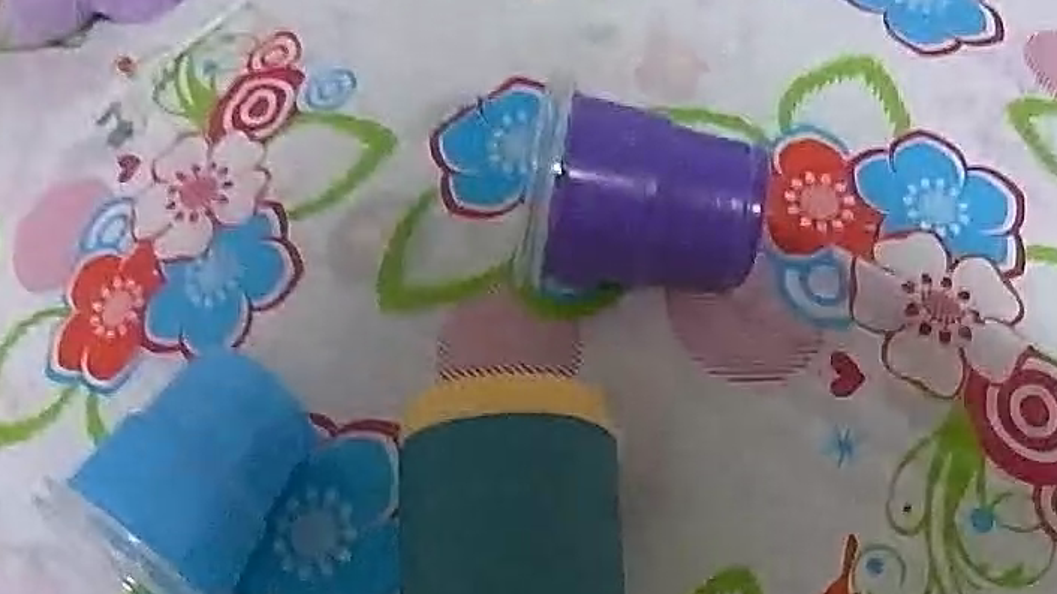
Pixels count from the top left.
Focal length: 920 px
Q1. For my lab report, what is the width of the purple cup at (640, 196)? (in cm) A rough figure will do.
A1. 8 centimetres, roughly.

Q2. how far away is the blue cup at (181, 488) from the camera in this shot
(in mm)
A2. Somewhere near 253 millimetres.

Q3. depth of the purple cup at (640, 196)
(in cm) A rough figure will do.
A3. Roughly 30 centimetres from the viewpoint.

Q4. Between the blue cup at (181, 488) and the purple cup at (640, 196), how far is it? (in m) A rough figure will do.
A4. Close to 0.17 metres.

